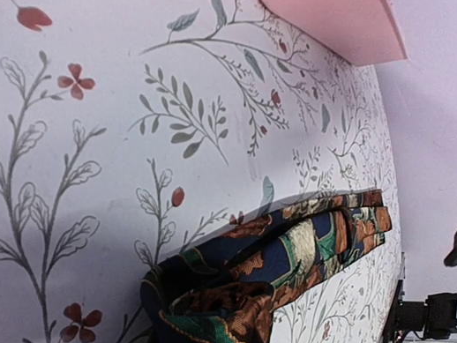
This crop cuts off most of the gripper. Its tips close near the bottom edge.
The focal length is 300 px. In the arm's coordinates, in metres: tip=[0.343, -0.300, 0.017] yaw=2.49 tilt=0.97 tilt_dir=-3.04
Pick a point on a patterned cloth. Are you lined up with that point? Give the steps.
Patterned cloth: at (226, 320)
Going straight down, the gripper lands at: (173, 325)
Offset right in the image: about -0.018 m, ignoring height (the point only appears right of the landing spot because of the viewpoint)
Offset up in the image: about 0.015 m
Image right, in the arm's axes = (cos(yaw), sin(yaw)) = (cos(2.49), sin(2.49)) = (-0.795, 0.606)
Image up, in the arm's axes = (-sin(yaw), cos(yaw)) = (-0.606, -0.795)
Move = offset right * image right + offset up * image up = -0.018 * (-0.795, 0.606) + 0.015 * (-0.606, -0.795) = (0.005, -0.023) m
Goal = tip + move = (0.343, -0.300) + (0.005, -0.023) = (0.348, -0.323) m
Length of the move = sqrt(0.005^2 + (-0.023)^2) = 0.024 m
Lined up (within 0.02 m)? 0.024 >= 0.02, so no
